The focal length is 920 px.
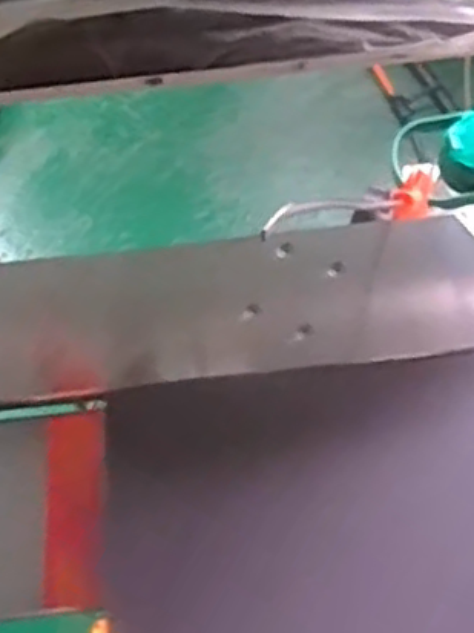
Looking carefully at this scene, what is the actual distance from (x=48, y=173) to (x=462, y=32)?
151.0 centimetres

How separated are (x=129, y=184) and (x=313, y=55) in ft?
4.624

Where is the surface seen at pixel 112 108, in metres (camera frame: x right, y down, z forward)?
(-0.244, -0.420, 1.936)

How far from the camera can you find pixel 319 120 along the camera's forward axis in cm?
195.6

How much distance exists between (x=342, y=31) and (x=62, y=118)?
1512mm

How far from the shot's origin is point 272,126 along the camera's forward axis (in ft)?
6.334

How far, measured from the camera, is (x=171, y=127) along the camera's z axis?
1912 mm

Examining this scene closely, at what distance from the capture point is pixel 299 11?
0.525m

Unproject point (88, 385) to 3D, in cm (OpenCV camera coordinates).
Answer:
(-10.1, 4.8, 65.2)

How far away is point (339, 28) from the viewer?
53.6cm

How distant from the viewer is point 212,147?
1.918m

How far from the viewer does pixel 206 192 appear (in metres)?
1.952

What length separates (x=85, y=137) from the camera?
194.8 centimetres

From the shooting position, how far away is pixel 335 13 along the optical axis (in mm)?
527

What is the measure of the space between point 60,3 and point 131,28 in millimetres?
54

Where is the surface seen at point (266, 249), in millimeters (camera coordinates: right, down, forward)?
(22, -48, 669)
